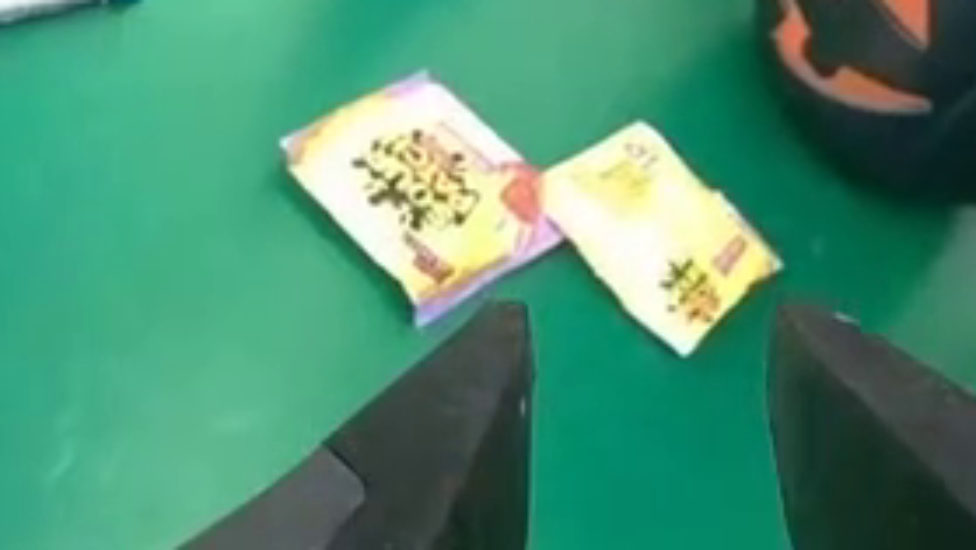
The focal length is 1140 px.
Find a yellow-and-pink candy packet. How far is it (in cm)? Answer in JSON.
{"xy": [400, 162], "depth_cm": 37.1}
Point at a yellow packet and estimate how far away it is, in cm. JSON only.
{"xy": [673, 250], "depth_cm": 40.2}
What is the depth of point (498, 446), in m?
0.079
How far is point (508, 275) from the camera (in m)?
0.370
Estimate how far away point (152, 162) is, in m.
0.337
